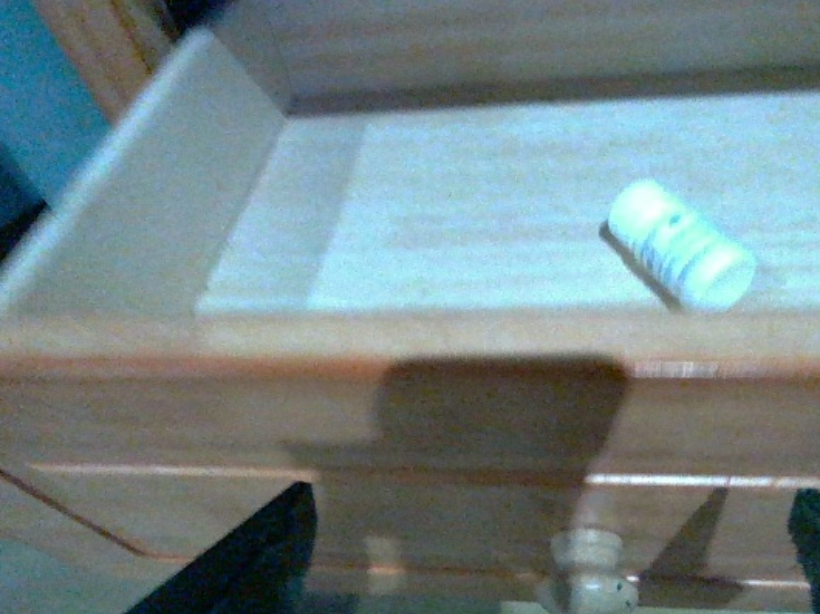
Find: distance between gripper tips and the round knob at (588, 574).
A: 55 mm
B: 95 mm
C: 166 mm
D: 31 mm
A
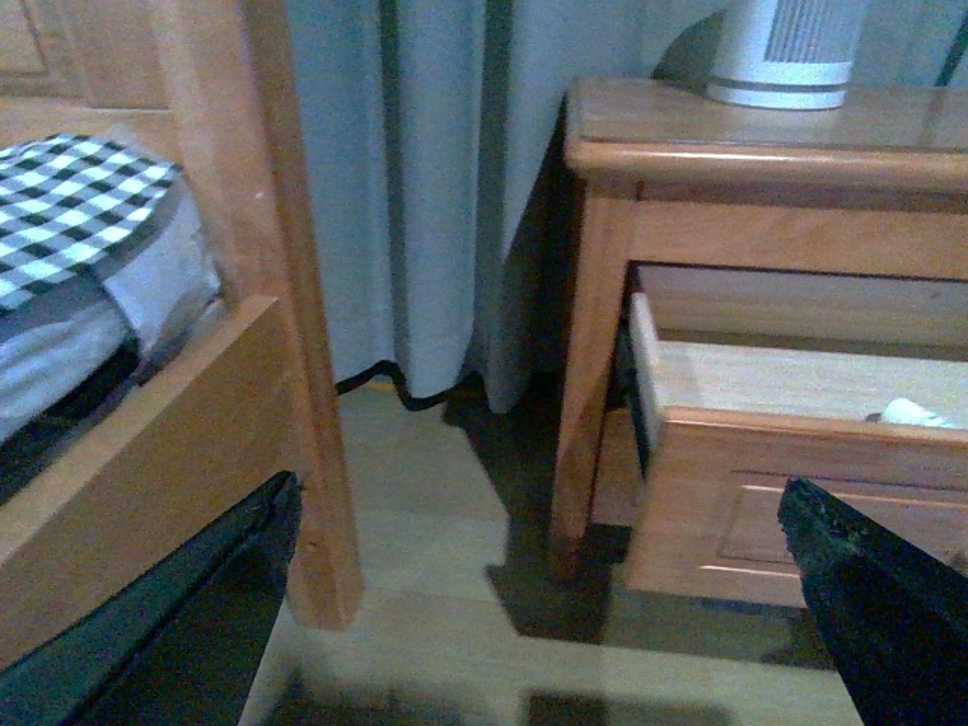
Find: distance between gripper tips and the plain wooden bed frame post at (241, 229).
A: 360 mm
B: 206 mm
A
